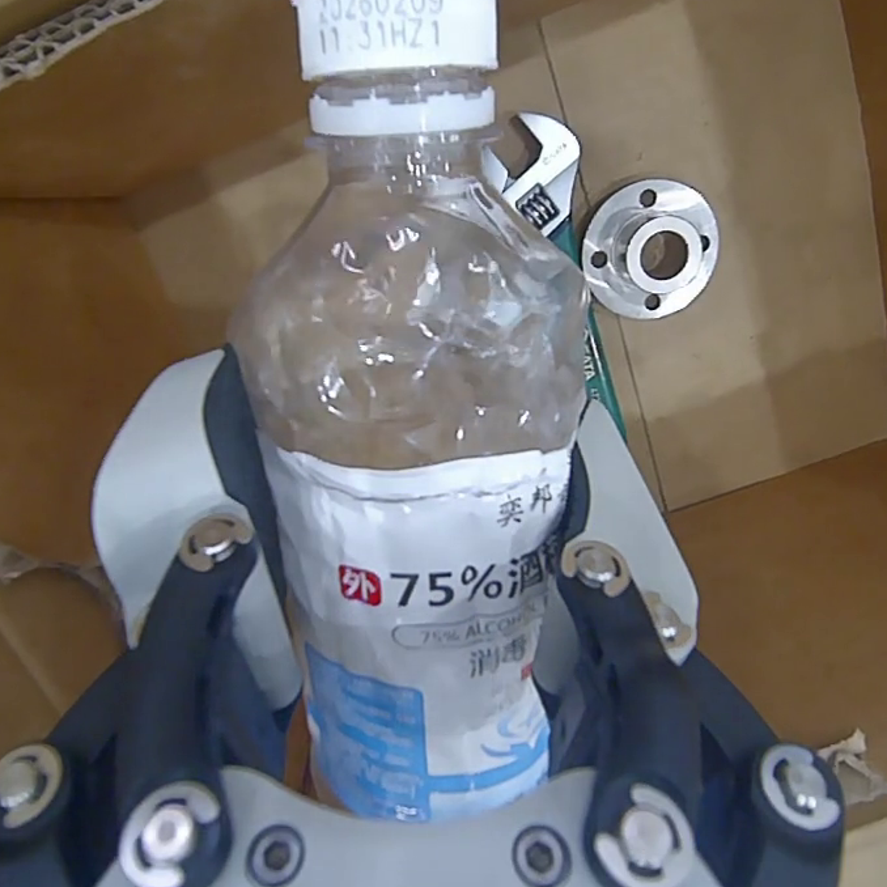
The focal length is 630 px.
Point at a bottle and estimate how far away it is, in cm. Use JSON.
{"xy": [412, 339], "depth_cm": 9.4}
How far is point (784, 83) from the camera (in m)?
0.248
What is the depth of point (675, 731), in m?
0.070
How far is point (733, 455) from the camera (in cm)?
29.6
